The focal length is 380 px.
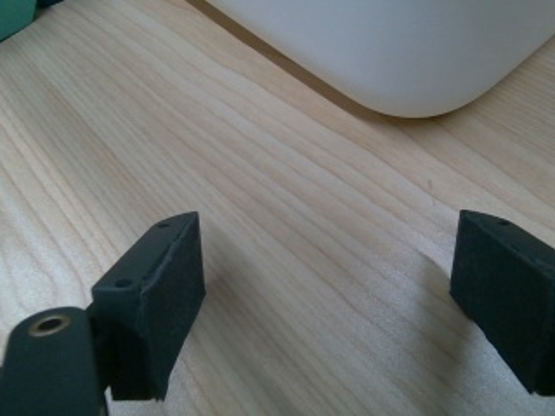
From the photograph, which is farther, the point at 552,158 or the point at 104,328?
the point at 552,158

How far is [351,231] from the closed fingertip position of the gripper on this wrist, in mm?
8

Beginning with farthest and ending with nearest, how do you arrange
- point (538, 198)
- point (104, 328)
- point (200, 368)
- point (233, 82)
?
point (233, 82) > point (538, 198) > point (200, 368) > point (104, 328)

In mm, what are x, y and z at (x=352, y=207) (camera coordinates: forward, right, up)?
(116, 24, 0)

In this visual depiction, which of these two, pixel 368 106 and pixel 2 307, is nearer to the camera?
pixel 2 307

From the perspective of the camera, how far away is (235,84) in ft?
0.478

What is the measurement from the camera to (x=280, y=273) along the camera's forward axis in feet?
0.350

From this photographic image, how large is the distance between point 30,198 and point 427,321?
12.5 centimetres

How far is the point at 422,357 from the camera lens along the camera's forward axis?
93 mm

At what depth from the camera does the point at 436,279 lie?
0.103 m

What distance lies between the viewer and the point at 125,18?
170mm

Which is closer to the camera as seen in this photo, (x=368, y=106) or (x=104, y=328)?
(x=104, y=328)

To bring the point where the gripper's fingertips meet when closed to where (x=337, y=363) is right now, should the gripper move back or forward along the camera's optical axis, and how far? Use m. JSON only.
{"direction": "back", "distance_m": 0.018}

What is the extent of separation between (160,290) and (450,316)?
0.075 meters

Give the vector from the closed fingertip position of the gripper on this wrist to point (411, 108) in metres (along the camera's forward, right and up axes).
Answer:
(0.008, 0.029, 0.039)

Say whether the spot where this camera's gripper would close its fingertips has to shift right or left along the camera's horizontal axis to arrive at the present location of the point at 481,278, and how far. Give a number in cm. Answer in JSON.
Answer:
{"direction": "right", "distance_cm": 2.8}

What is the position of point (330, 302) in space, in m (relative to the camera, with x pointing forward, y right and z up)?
(0.102, 0.015, -0.026)

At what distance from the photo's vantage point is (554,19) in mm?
127

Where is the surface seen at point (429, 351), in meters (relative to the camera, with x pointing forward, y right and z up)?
(0.094, 0.039, -0.037)

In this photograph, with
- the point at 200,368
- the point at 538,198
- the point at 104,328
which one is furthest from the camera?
the point at 538,198

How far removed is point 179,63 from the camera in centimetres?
15.3

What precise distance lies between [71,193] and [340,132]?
3.58 inches

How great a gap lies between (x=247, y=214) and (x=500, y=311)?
0.072m

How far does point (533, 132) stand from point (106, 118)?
15.3cm

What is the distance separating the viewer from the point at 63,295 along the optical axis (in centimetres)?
10.6

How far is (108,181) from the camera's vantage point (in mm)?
125

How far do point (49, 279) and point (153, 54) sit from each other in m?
0.097
